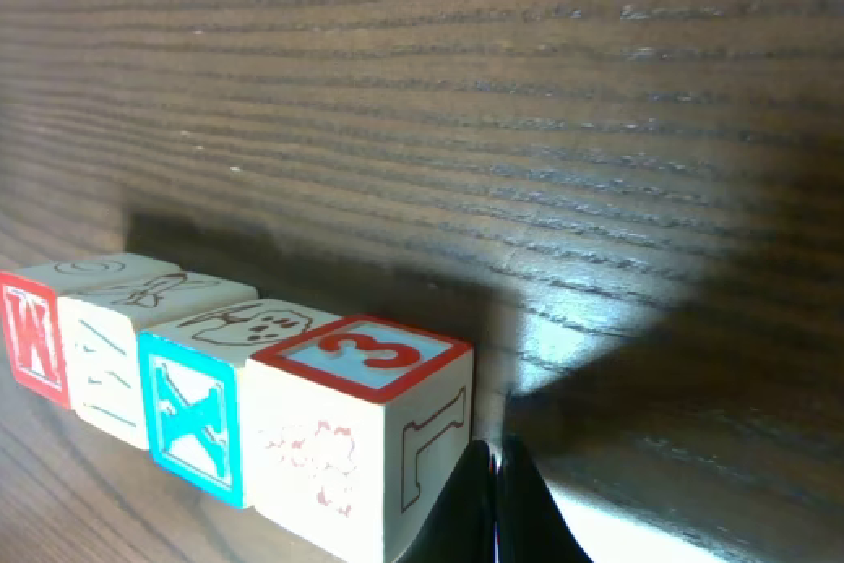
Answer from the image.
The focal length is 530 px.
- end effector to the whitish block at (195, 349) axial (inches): 0.3
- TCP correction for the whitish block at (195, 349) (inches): 2.0 left and 0.9 up
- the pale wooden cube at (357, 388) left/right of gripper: left
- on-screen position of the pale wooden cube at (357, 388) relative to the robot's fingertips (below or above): above
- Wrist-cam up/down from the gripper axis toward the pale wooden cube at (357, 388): up
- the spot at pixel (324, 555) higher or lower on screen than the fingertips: lower
